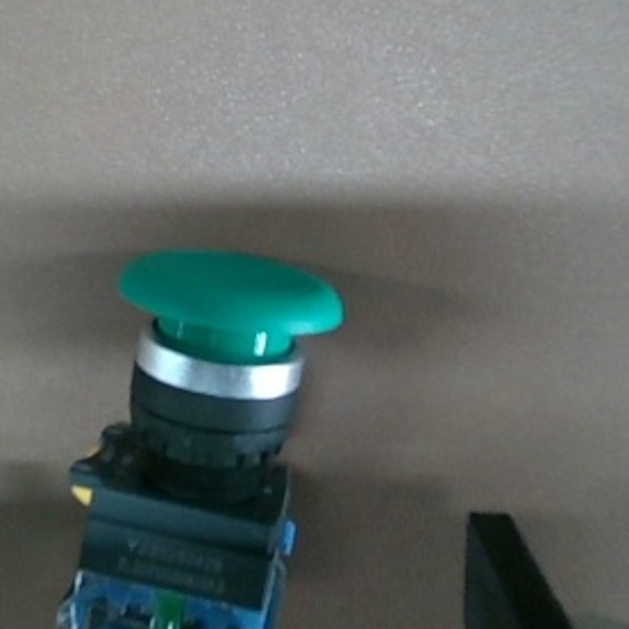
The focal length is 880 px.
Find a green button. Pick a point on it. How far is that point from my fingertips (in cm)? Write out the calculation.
Where the fingertips would meet: pixel (220, 534), depth ≈ 16.4 cm
Green button: pixel (223, 307), depth ≈ 14.6 cm
Ahead = object depth − fingertip depth = 14.6 − 16.4 = -1.8 cm
Right of the fingertips ≈ 0.2 cm
Down from the fingertips ≈ -4.4 cm
Distance = √(ahead² + right² + down²) = √((-1.8)² + 0.2² + (-4.4)²) = 4.8 cm
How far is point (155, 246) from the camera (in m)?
0.17
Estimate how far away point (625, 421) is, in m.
0.17
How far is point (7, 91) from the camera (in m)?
0.17
